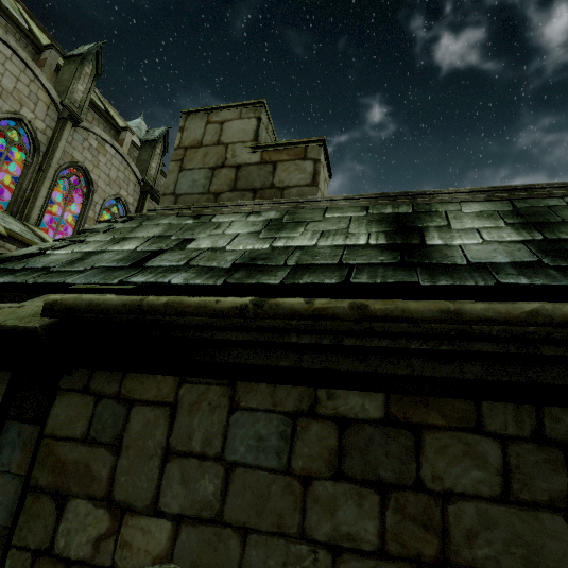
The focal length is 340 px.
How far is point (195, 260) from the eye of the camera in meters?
2.93

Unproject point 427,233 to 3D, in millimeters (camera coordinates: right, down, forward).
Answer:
(1217, -432, 2815)

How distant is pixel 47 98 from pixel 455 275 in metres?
21.4

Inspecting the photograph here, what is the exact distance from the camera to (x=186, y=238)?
11.8 ft

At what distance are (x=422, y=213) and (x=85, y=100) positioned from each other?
71.0 ft

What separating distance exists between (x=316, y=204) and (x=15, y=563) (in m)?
3.63

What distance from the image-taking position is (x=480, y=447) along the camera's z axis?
1.54m

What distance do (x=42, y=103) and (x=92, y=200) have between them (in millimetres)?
4699

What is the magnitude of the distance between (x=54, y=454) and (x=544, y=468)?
2718mm

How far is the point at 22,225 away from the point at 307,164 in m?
15.4

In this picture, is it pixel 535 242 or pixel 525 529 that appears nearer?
pixel 525 529

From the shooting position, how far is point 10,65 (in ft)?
51.5

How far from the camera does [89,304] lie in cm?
220

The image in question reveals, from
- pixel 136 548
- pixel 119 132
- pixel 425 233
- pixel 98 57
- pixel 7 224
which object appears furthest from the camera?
pixel 119 132

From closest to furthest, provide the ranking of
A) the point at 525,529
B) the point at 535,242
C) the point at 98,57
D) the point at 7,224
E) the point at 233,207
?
the point at 525,529
the point at 535,242
the point at 233,207
the point at 7,224
the point at 98,57

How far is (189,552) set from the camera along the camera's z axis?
5.77 ft

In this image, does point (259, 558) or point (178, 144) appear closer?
point (259, 558)

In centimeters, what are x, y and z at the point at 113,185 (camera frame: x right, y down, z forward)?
(-1002, -582, 2095)

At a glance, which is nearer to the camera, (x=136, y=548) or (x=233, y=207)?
(x=136, y=548)

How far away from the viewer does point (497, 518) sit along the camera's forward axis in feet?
4.69

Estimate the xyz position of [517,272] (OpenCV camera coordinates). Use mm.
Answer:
(1429, -73, 1989)

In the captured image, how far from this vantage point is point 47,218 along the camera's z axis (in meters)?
27.3

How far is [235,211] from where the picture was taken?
157 inches
